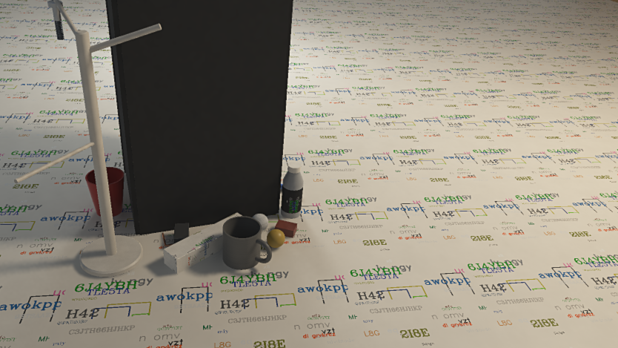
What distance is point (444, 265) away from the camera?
1.10m

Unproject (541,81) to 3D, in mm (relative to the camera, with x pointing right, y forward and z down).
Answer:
(1042, 2272, -415)

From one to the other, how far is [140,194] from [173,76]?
0.26m

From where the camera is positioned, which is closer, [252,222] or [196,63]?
[196,63]

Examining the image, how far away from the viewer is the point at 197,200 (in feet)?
3.65

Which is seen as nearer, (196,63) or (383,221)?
(196,63)

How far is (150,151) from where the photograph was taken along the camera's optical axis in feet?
3.33

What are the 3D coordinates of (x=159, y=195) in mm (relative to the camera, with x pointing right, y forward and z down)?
(-312, 1071, 45)

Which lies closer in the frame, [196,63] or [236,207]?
[196,63]

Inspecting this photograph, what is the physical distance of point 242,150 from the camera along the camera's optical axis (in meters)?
1.09

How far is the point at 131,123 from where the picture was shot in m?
0.97

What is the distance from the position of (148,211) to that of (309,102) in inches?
34.66

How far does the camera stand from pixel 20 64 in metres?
1.90

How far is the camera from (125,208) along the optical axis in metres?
1.18

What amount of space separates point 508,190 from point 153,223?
93.9cm

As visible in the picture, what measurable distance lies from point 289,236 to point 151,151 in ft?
1.14

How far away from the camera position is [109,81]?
6.014 ft
